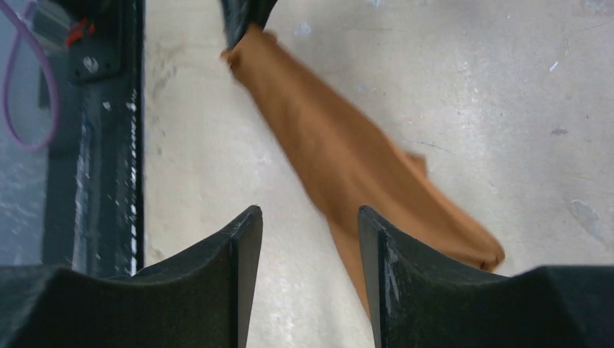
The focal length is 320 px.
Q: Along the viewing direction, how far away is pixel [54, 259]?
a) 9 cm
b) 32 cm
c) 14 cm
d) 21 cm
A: b)
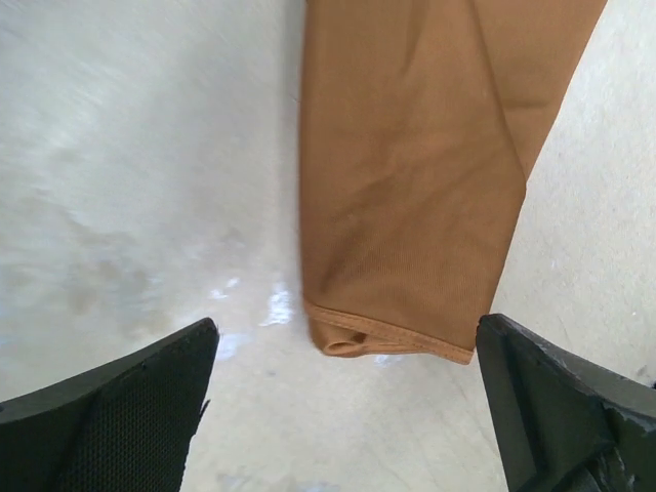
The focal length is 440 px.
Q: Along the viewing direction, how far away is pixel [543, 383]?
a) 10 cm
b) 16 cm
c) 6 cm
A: a)
